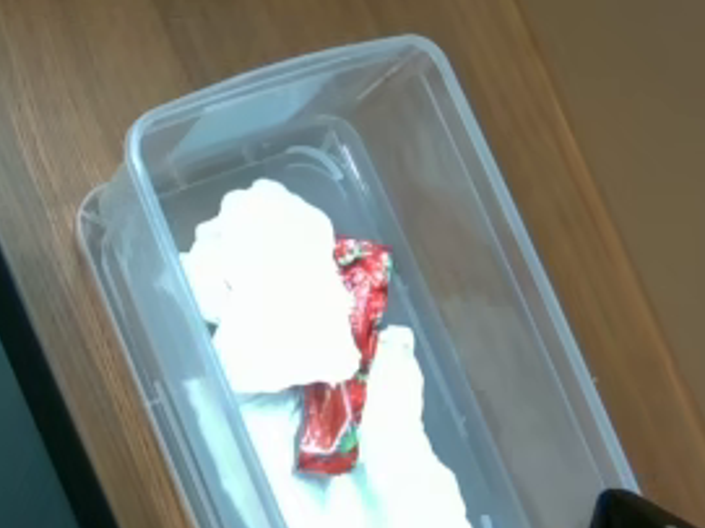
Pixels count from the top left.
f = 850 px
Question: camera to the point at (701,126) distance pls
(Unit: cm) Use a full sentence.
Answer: The point at (701,126) sits 57.0 cm from the camera.

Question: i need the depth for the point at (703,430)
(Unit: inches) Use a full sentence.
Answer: Seen from the camera, the point at (703,430) lies at a depth of 25.1 in.

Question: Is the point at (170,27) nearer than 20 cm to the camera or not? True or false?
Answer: False

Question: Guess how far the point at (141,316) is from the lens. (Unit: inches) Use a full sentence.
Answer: The z-distance from the camera to the point at (141,316) is 17.1 in.

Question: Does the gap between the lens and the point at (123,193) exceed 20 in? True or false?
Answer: False

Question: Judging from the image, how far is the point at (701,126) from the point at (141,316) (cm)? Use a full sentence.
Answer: Taking depth into account, the point at (701,126) and the point at (141,316) are 36.6 cm apart.

